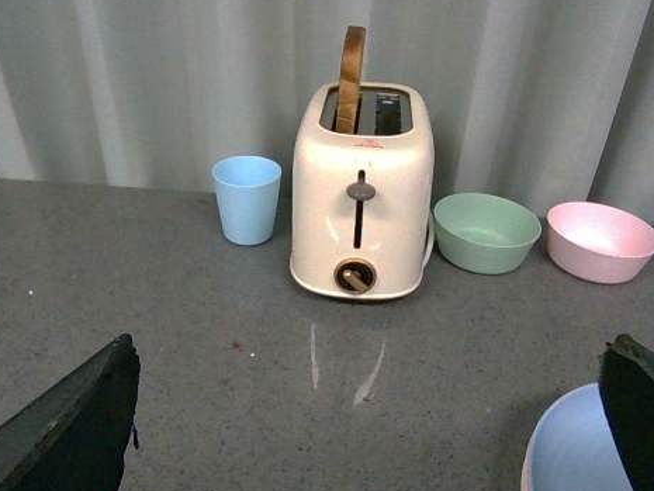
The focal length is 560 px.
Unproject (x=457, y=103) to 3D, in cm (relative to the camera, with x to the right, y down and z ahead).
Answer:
(15.5, -16.9, 66.6)

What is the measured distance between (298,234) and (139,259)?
0.20m

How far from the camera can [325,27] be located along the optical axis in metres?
0.64

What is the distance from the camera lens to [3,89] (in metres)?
0.69

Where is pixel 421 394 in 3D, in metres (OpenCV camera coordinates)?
(0.077, 0.122, 0.463)

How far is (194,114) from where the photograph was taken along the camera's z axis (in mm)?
713

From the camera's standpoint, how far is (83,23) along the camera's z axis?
63.3 cm

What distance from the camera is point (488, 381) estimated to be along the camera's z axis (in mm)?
477

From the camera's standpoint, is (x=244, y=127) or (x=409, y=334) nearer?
(x=409, y=334)

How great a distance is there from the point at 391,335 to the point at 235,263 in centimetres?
19.4

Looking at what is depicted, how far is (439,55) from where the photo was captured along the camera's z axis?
65.2cm

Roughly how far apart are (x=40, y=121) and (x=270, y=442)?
1.849 feet

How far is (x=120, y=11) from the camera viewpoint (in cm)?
63.8

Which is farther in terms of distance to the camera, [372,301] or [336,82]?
[336,82]

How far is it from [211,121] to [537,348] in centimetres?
45.9

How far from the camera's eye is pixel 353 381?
18.60 inches

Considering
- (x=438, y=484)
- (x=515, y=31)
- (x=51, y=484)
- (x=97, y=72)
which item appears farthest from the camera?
(x=97, y=72)

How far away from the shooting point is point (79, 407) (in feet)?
0.25

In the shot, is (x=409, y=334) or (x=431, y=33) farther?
(x=431, y=33)

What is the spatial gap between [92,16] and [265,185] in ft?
0.93

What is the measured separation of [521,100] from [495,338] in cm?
30.8

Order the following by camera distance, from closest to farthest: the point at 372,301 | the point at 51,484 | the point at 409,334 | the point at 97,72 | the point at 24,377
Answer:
the point at 51,484 → the point at 24,377 → the point at 409,334 → the point at 372,301 → the point at 97,72

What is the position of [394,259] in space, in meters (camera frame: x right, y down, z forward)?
(0.062, 0.013, 0.516)
